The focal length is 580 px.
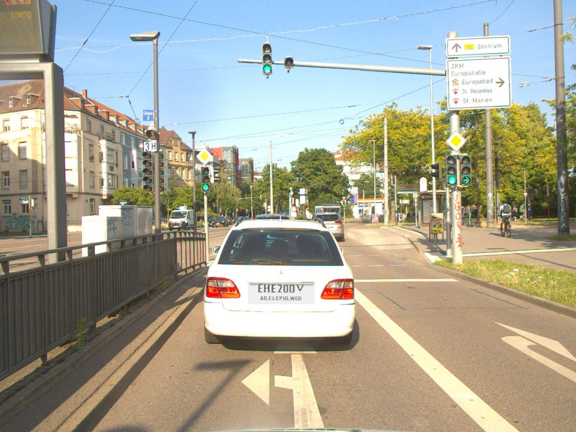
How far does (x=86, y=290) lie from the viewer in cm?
619

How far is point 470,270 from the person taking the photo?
47.4 ft

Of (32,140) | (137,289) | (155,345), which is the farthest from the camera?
(32,140)

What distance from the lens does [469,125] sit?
48739 mm

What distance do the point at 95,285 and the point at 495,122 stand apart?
150 ft

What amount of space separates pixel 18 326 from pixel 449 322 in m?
6.02

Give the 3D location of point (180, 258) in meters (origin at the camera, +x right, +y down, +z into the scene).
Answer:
(-2.35, 0.89, 12.69)

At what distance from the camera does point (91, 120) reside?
251 ft

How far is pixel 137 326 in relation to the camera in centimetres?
737

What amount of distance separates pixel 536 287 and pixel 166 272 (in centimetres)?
711

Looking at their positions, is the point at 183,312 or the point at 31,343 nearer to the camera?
the point at 31,343

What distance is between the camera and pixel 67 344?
18.9ft

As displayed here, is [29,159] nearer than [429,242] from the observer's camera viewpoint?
No

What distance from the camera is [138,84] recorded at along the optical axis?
11.0 m

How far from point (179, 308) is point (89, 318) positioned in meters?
2.86

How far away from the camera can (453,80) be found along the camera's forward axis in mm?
16277

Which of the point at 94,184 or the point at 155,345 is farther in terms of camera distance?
the point at 94,184

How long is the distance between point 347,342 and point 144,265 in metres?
4.04

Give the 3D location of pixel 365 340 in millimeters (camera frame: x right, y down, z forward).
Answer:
(901, 1387, 6808)

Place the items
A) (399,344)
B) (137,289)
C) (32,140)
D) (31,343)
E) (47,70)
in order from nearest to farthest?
(31,343) < (47,70) < (399,344) < (137,289) < (32,140)

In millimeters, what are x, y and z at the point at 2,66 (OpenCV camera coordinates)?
(-2777, -1385, 5629)

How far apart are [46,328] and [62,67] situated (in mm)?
2497

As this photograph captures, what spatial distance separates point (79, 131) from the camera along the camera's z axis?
72.7 meters
